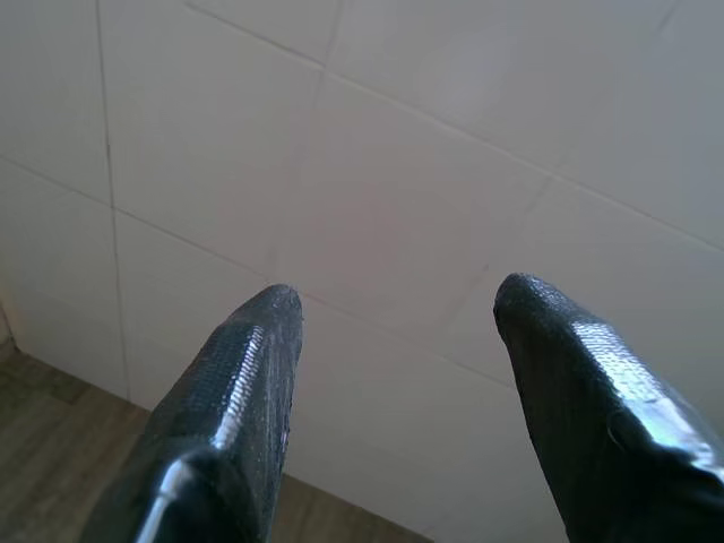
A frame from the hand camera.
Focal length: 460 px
From where this photo was taken, how far away is the point at (222,222)?
=> approx. 47.6 cm
Checking: how far is the floor seen at (46,420) from my camera right now?
=> approx. 82.2 cm
I'd like the distance from the camera to the point at (511,352).
=> approx. 9.4 cm
How far away does the point at (644,403) sit from the point where this was shot?
=> approx. 5.8 cm
Range to the point at (265,336)?
=> approx. 7.1 cm
Between the floor seen at (46,420) and the point at (222,222), what's the distance?
=> approx. 63.7 cm
